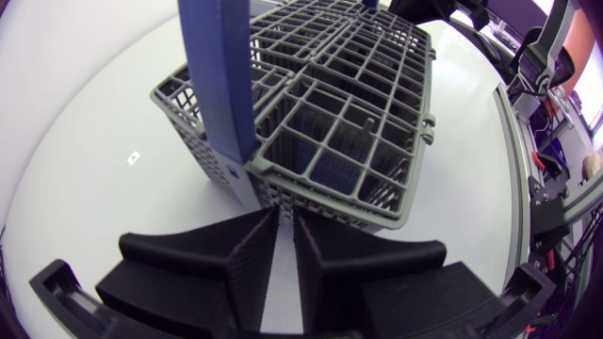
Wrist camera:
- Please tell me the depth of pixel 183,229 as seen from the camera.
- Its depth is about 17.6 cm.
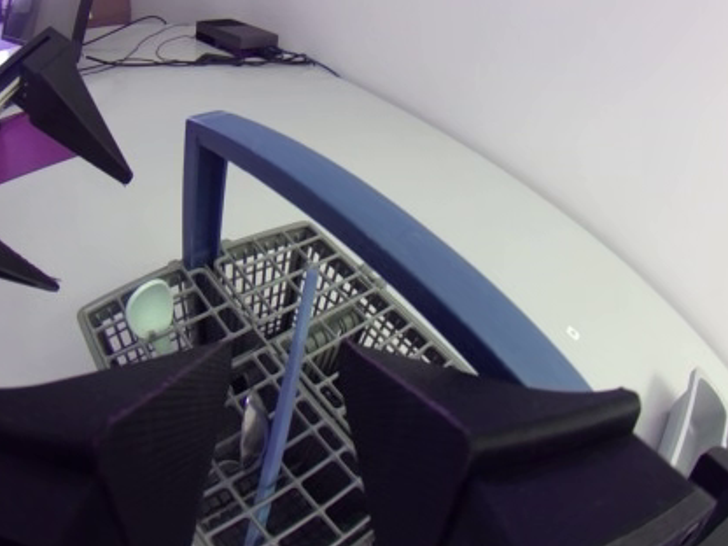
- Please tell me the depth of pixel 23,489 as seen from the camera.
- Its depth is about 2.7 cm.
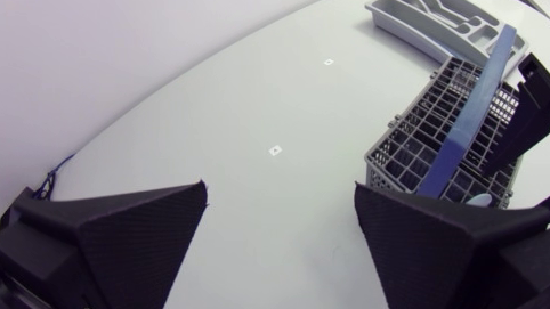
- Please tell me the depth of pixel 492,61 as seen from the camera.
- Its depth is about 14.1 cm.
